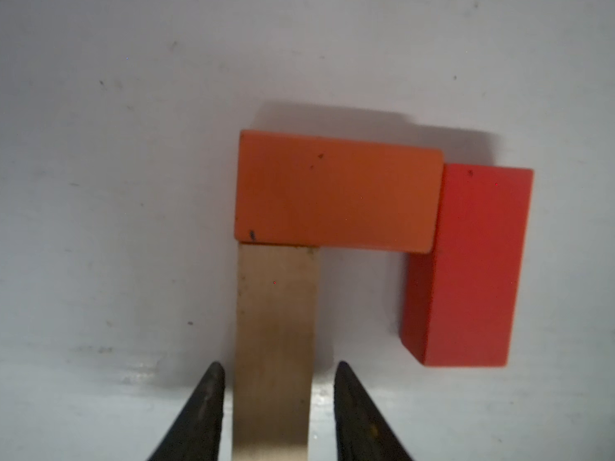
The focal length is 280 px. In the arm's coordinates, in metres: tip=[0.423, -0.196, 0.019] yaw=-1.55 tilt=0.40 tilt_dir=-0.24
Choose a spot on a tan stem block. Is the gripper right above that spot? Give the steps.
Tan stem block: at (275, 340)
Where the gripper would land: (277, 375)
Gap right in the image ≈ -0.002 m
Gap up in the image ≈ 0.016 m
Image right, in the arm's axes = (cos(yaw), sin(yaw)) = (cos(-1.55), sin(-1.55)) = (0.021, -1.000)
Image up, in the arm's axes = (-sin(yaw), cos(yaw)) = (1.000, 0.021)
Move = gap right · image right + gap up · image up = -0.002 · (0.021, -1.000) + 0.016 · (1.000, 0.021) = (0.016, 0.002) m
Goal = tip + move = (0.423, -0.196) + (0.016, 0.002) = (0.439, -0.194) m
Length of the move = √(0.016² + 0.002²) = 0.016 m
Lined up (within 0.02 m)? 0.016 < 0.02, so yes
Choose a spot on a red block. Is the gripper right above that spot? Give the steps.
Red block: at (466, 267)
Where the gripper would land: (277, 375)
Gap right in the image ≈ 0.057 m
Gap up in the image ≈ 0.037 m
Image right, in the arm's axes = (cos(yaw), sin(yaw)) = (cos(-1.55), sin(-1.55)) = (0.021, -1.000)
Image up, in the arm's axes = (-sin(yaw), cos(yaw)) = (1.000, 0.021)
Move = gap right · image right + gap up · image up = 0.057 · (0.021, -1.000) + 0.037 · (1.000, 0.021) = (0.038, -0.056) m
Goal = tip + move = (0.423, -0.196) + (0.038, -0.056) = (0.461, -0.252) m
Length of the move = √(0.038² + (-0.056)²) = 0.068 m
Lined up (within 0.02 m)? 0.068 ≥ 0.02, so no
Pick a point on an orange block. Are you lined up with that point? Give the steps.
Orange block: at (337, 192)
Where the gripper would land: (277, 375)
Gap right in the image ≈ 0.016 m
Gap up in the image ≈ 0.059 m
Image right, in the arm's axes = (cos(yaw), sin(yaw)) = (cos(-1.55), sin(-1.55)) = (0.021, -1.000)
Image up, in the arm's axes = (-sin(yaw), cos(yaw)) = (1.000, 0.021)
Move = gap right · image right + gap up · image up = 0.016 · (0.021, -1.000) + 0.059 · (1.000, 0.021) = (0.059, -0.015) m
Goal = tip + move = (0.423, -0.196) + (0.059, -0.015) = (0.482, -0.211) m
Length of the move = √(0.059² + (-0.015)²) = 0.061 m
Lined up (within 0.02 m)? 0.061 ≥ 0.02, so no
